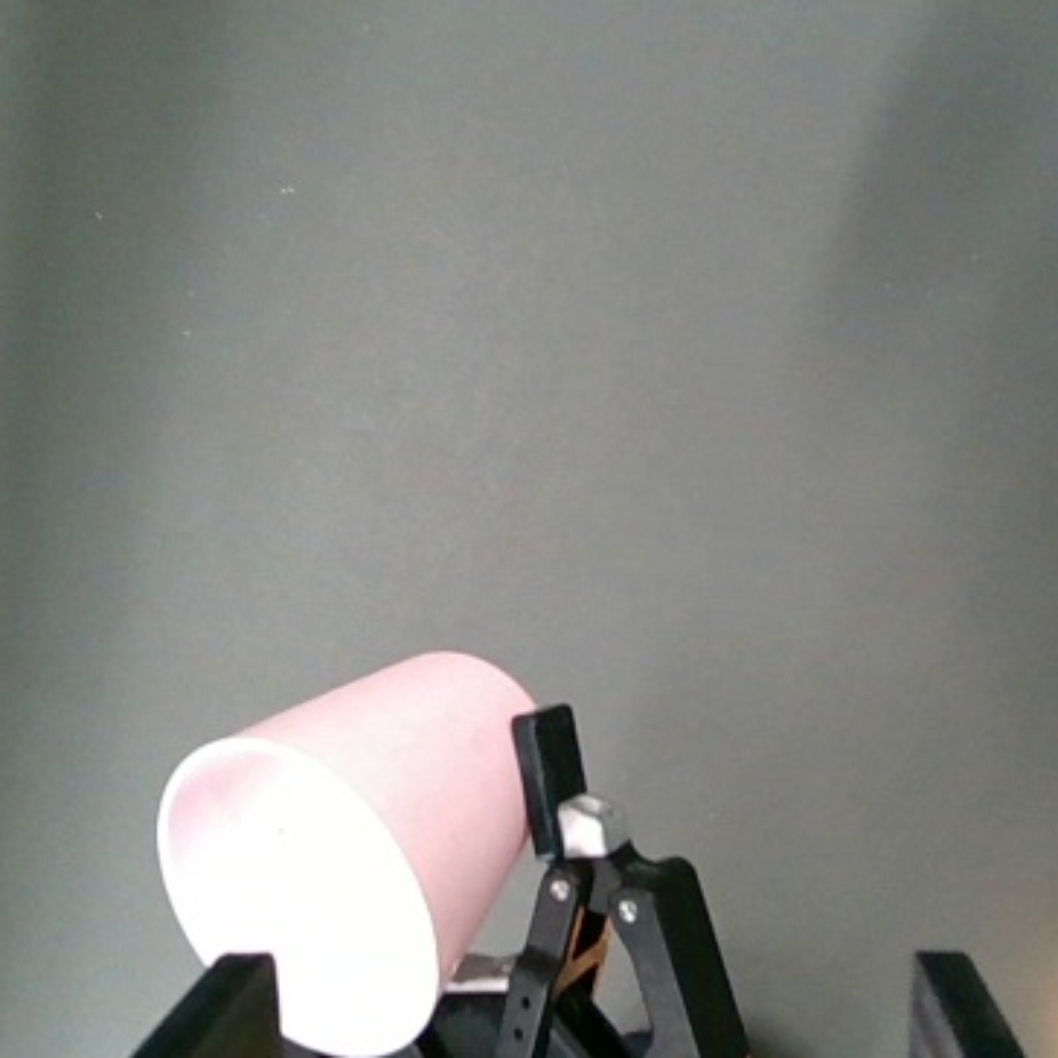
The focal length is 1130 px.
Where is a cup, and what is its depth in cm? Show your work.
Pixel: (358, 844)
Edges: (208, 747), (491, 909)
Apparent size = √((491 - 208)² + (909 - 747)²) = 326 px
Physical size ≈ 7.6 cm
Distance = focal length × physical size / apparent size = 1130 × 7.6 / 326 = 26.3 cm
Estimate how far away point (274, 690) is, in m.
0.737
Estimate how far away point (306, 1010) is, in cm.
27.8
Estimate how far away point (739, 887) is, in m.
0.779
